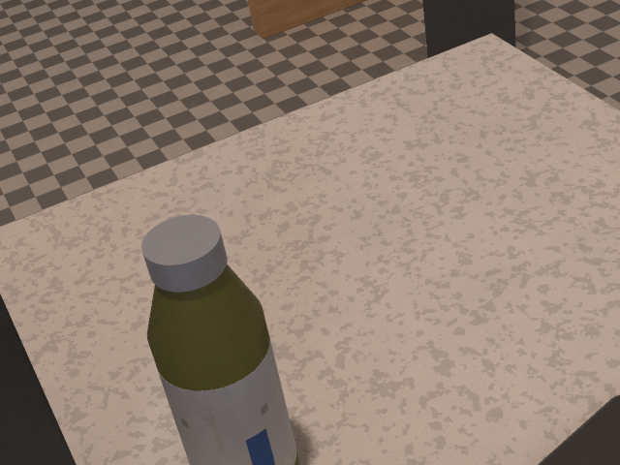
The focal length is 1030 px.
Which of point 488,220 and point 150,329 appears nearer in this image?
point 150,329

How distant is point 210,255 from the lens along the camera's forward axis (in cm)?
37.8

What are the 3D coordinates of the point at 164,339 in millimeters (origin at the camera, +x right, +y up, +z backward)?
(-56, -41, -395)

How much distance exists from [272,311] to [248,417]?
147mm

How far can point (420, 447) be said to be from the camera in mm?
470

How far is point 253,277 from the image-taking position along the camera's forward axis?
58.4 centimetres

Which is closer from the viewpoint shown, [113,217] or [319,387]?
[319,387]

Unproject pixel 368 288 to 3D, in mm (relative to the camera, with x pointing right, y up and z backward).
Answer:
(32, -30, -562)

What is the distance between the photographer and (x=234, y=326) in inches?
15.50

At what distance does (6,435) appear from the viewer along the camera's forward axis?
36.8cm

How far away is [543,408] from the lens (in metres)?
0.48

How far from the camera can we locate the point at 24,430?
376 millimetres

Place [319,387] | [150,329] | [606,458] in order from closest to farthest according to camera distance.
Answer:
1. [150,329]
2. [606,458]
3. [319,387]

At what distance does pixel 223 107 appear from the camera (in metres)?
2.22

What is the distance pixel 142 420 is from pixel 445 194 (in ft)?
0.75

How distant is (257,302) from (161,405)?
0.13 metres

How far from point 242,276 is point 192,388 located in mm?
188
